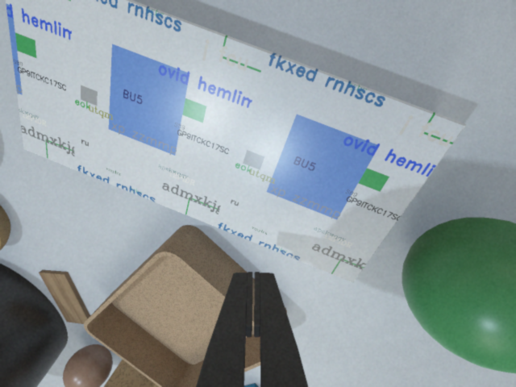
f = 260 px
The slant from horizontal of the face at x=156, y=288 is 0°.
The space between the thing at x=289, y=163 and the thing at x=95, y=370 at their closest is 21.5 cm.
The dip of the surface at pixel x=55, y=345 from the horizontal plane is 80°.
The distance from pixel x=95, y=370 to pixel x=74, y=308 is 6.3 cm.
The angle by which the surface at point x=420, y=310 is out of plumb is 26°.
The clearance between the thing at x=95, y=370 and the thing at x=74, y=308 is 2.4 cm.
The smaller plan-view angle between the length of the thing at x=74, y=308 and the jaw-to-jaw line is 83°.
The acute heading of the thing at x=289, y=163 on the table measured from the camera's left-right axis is 18°.
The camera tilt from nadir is 28°.
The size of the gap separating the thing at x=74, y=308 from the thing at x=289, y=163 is 13.6 cm.
